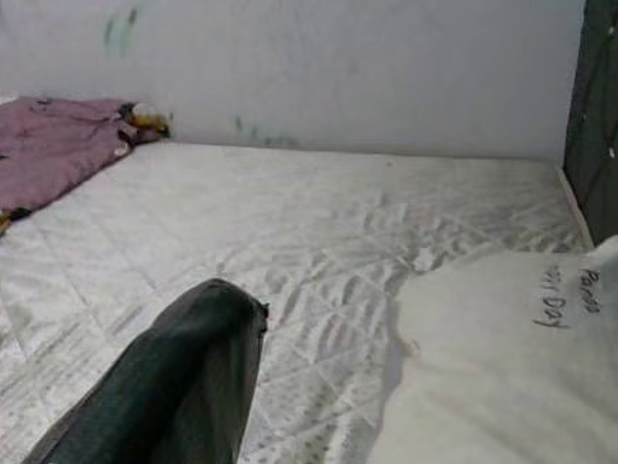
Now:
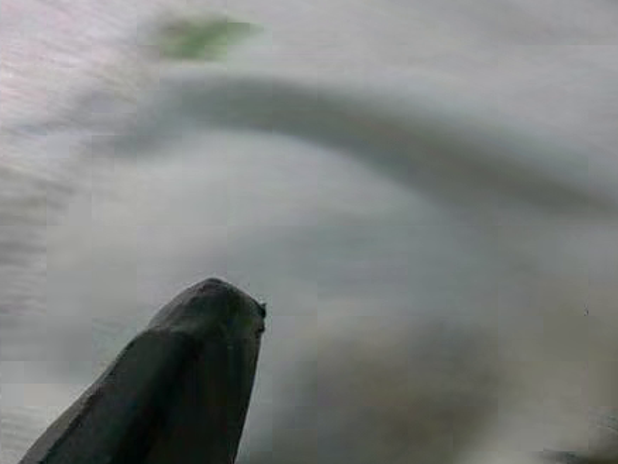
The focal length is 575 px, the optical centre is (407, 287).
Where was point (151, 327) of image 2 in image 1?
on the gripper
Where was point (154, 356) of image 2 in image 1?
on the gripper
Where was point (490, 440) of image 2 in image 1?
out of view
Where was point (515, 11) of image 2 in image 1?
out of view
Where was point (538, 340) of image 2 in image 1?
out of view
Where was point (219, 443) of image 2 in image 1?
on the gripper
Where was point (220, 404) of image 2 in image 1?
on the gripper
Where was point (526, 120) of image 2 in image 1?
out of view
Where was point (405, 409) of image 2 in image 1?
out of view
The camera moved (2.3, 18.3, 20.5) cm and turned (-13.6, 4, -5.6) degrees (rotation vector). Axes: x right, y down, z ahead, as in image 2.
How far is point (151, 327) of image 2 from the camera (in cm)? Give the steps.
In image 1: it moves with the camera, so can't triangulate
Estimated depth ~ 7.7 cm
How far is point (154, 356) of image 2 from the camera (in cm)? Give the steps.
In image 1: it moves with the camera, so can't triangulate
Estimated depth ~ 7.0 cm
